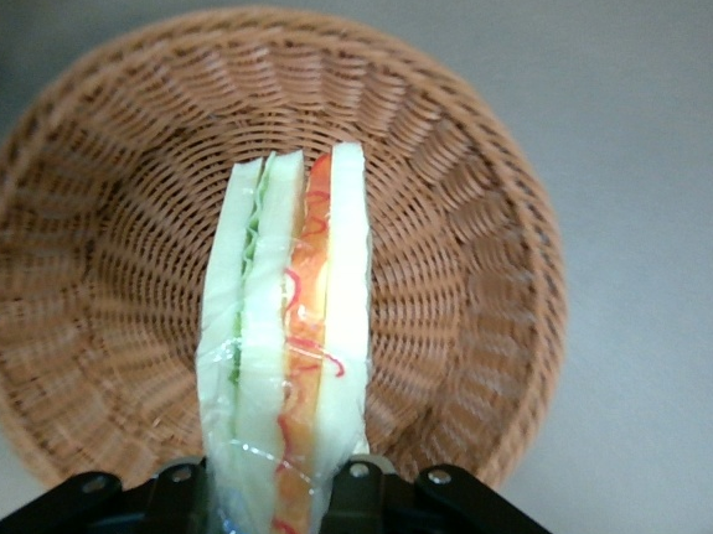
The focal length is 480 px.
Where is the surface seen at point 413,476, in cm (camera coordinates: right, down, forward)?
(3.3, 12.0, 27.3)

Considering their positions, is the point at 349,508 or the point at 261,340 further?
the point at 261,340

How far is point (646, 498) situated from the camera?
0.325 metres

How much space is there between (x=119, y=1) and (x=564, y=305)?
0.918 feet

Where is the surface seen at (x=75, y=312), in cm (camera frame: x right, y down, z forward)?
(-15.9, 2.6, 26.6)

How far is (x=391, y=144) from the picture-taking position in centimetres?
25.6

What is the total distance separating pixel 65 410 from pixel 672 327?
362 millimetres

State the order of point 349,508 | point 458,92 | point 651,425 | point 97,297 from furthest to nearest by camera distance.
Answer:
point 651,425, point 97,297, point 458,92, point 349,508

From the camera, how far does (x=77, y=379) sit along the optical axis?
0.869 feet

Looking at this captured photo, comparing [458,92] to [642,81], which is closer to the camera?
[458,92]

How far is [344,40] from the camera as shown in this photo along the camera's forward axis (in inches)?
8.32

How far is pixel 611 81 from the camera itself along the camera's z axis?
272 millimetres

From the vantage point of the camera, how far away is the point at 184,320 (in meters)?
0.273

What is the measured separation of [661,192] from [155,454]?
0.335 meters

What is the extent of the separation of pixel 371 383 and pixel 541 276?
11.5 centimetres

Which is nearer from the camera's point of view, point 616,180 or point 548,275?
point 548,275

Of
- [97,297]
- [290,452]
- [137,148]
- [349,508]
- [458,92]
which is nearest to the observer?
[349,508]

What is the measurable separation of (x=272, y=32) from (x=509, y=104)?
0.138 metres

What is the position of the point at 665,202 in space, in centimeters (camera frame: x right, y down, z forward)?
(18.2, -3.8, 28.7)

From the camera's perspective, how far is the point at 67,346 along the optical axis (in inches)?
10.31

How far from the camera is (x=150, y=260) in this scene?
0.266 m

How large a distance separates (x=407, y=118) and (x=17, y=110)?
0.215 metres

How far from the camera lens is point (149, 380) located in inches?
11.00
